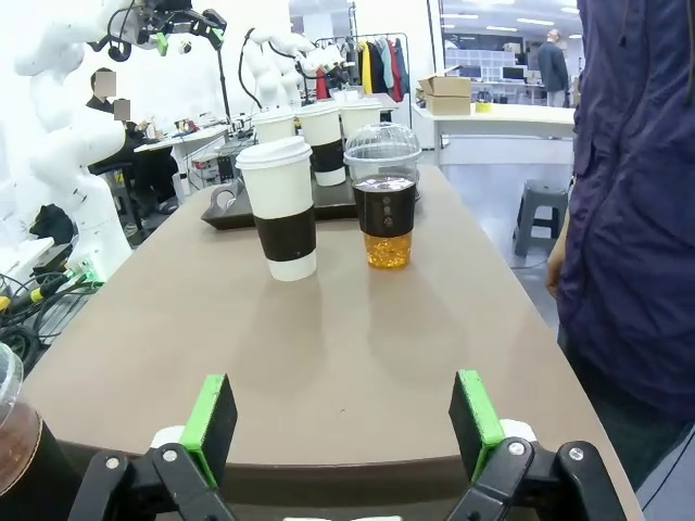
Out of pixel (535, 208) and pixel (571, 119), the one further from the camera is pixel (535, 208).
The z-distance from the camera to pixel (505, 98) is 5.179 m.
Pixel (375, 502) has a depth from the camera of 0.223 m.
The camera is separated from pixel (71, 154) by 0.682 m.
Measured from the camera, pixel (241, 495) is 0.229 m away.
